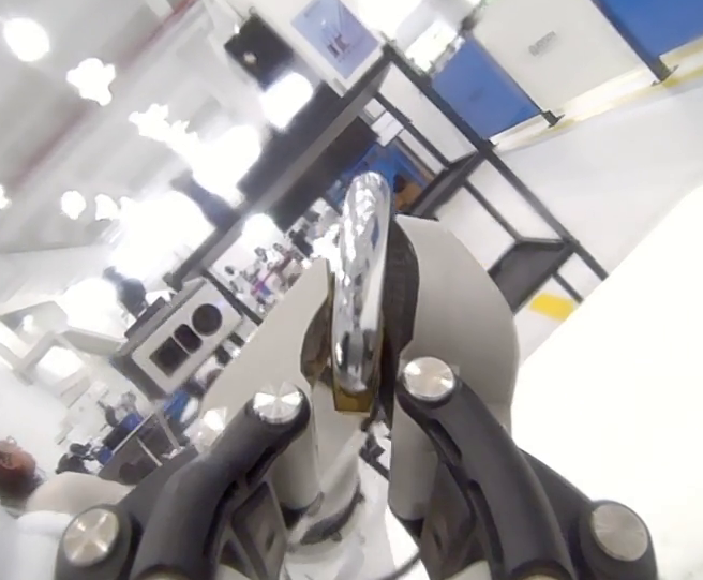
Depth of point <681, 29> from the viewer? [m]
2.51
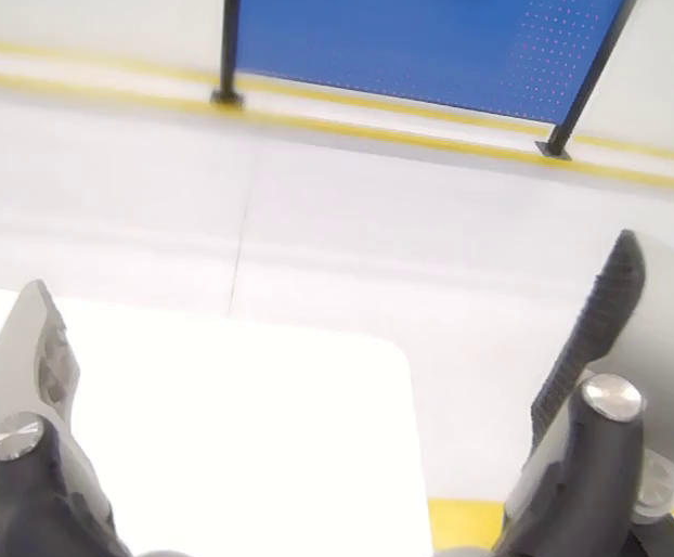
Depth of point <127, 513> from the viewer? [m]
0.35
